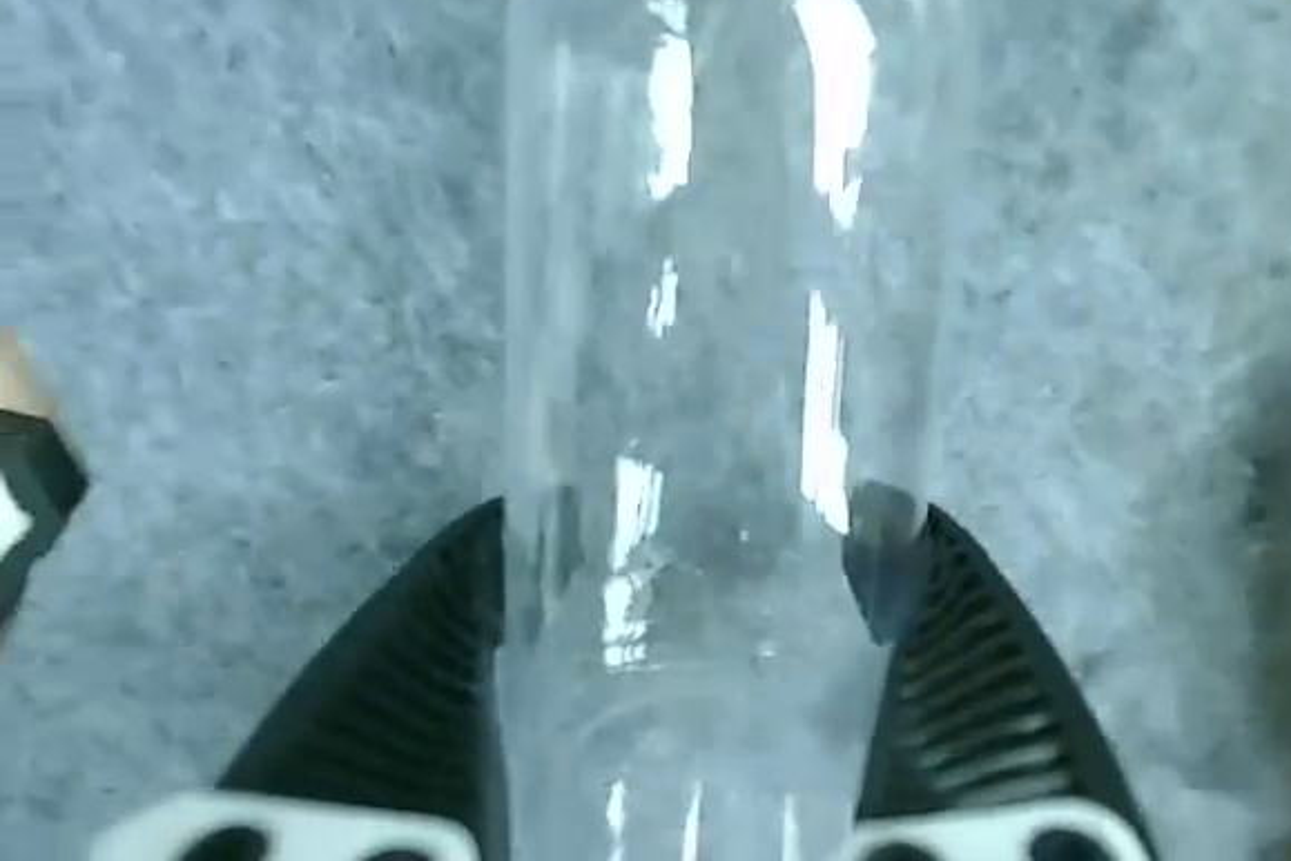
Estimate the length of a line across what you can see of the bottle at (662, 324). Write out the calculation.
Real size ≈ 5.2 cm
Opposite edges: (506, 323), (936, 328)
Size in the image = √((936 - 506)² + (328 - 323)²) = 430 px
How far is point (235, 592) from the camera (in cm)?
13.7
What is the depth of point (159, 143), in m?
0.116
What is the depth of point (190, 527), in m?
0.134
